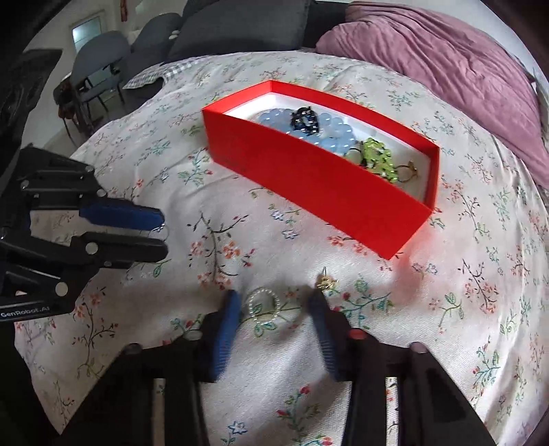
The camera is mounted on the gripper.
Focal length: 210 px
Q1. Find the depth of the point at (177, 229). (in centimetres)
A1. 14.3 centimeters

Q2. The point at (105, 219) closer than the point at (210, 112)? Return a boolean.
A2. true

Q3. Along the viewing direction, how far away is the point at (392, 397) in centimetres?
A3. 8.0 centimeters

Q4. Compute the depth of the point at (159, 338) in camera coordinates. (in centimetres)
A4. 10.3 centimeters

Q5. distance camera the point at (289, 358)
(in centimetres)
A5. 10.0 centimeters

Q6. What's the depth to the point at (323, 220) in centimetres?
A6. 14.7 centimeters

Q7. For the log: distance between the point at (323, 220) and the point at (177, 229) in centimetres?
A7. 10.6 centimeters

